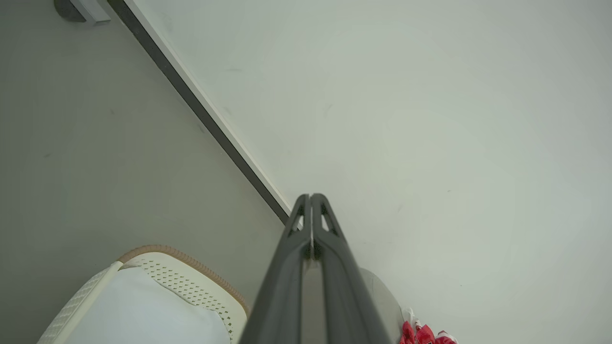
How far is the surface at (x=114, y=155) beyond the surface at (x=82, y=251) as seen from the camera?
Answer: Roughly 9.3 cm.
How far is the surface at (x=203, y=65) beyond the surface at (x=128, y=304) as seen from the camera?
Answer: Roughly 24.7 cm.
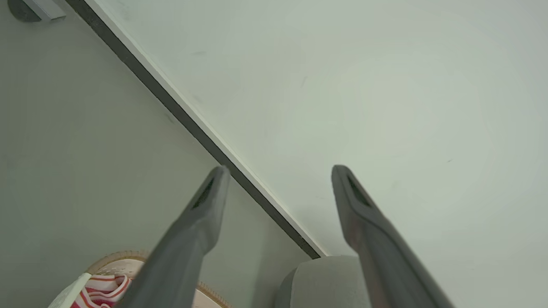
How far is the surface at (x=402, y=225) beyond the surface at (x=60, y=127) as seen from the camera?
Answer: Roughly 38.6 cm.
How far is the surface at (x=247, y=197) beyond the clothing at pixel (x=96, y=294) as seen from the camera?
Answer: Roughly 53.3 cm.
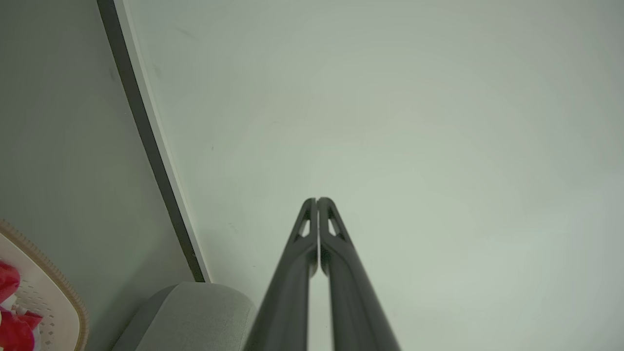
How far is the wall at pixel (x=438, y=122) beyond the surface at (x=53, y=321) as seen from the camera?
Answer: Roughly 27.9 cm.
